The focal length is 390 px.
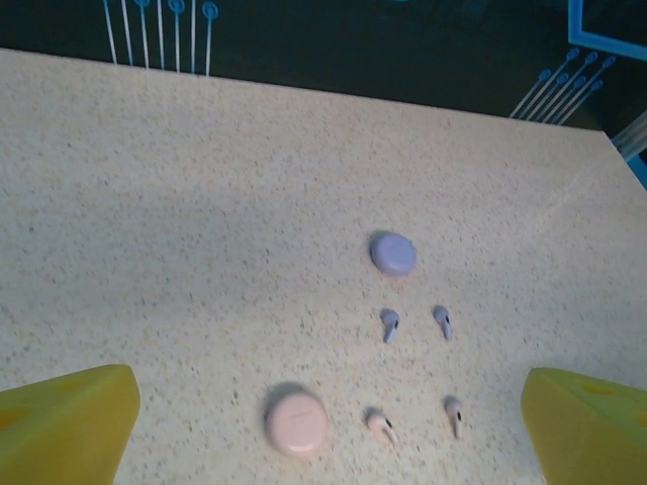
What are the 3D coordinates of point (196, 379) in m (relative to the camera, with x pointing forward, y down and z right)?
(0.320, 0.112, -0.103)

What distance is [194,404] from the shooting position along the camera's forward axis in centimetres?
30.9

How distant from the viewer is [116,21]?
0.446m

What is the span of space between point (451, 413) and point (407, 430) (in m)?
0.046

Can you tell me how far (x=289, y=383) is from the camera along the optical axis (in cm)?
33.8

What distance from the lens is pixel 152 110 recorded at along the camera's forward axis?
0.460 meters

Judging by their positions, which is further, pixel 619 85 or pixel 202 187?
pixel 619 85

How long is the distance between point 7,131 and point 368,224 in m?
0.387

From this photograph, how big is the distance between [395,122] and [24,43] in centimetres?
47.2

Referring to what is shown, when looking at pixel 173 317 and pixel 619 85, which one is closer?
pixel 173 317

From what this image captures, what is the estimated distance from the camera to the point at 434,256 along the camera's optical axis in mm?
460

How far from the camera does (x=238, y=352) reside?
1.117 ft

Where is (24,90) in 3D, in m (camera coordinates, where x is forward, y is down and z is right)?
(0.425, -0.166, -0.326)

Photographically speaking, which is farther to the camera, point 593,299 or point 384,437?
point 593,299

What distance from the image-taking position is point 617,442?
0.066m

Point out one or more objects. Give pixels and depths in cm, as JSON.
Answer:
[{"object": "pink case", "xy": [295, 421], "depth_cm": 30.5}, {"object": "purple case", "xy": [392, 254], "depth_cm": 41.9}]

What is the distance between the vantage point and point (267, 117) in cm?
50.7

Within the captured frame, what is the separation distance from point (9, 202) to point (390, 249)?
1.203 feet
